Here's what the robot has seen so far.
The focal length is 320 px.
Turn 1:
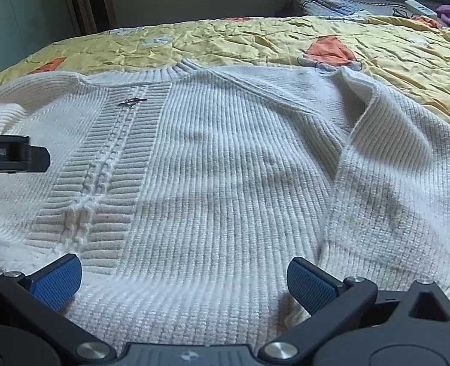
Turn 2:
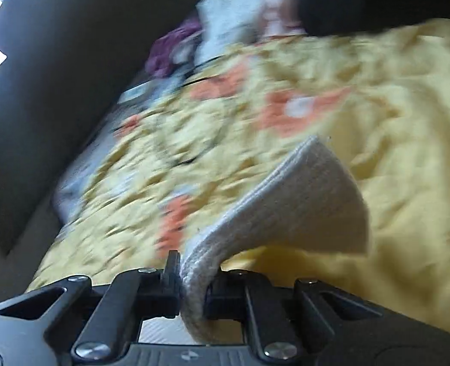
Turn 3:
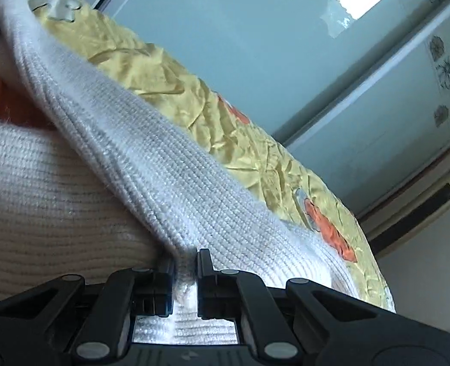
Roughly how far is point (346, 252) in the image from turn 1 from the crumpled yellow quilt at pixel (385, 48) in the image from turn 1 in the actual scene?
49.6 centimetres
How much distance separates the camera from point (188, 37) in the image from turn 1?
61.3 centimetres
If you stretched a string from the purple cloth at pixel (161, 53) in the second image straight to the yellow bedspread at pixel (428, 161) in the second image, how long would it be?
93.3 centimetres
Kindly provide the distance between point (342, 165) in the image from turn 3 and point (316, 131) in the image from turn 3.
25.6 centimetres
